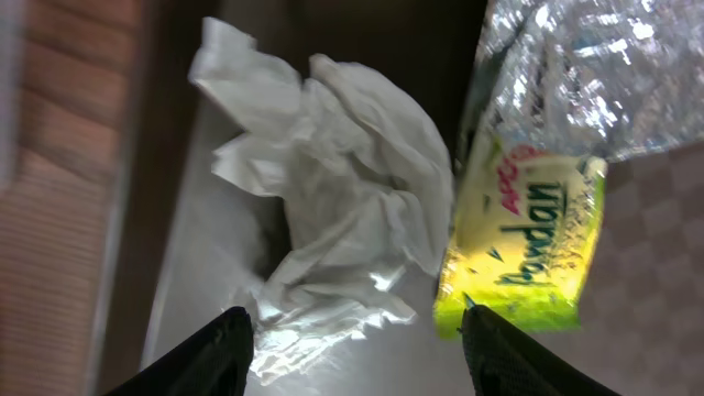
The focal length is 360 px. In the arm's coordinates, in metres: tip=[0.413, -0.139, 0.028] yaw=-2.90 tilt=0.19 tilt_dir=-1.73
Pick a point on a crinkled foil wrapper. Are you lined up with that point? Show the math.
Crinkled foil wrapper: pixel (587, 87)
Going straight down, the gripper lands at: (347, 294)
Offset right in the picture ≈ 0.071 m
Offset up in the picture ≈ 0.062 m
Picture right, in the arm's axes = (cos(yaw), sin(yaw)) = (cos(-2.90), sin(-2.90)) = (-0.971, -0.239)
Picture up, in the arm's axes = (-sin(yaw), cos(yaw)) = (0.239, -0.971)
Move = offset right * picture right + offset up * picture up = 0.071 * (-0.971, -0.239) + 0.062 * (0.239, -0.971) = (-0.054, -0.077) m
New position = tip + move = (0.413, -0.139) + (-0.054, -0.077) = (0.359, -0.216) m
Length of the move = sqrt((-0.054)^2 + (-0.077)^2) = 0.094 m
Lined up (within 0.02 m)? 0.094 >= 0.02, so no
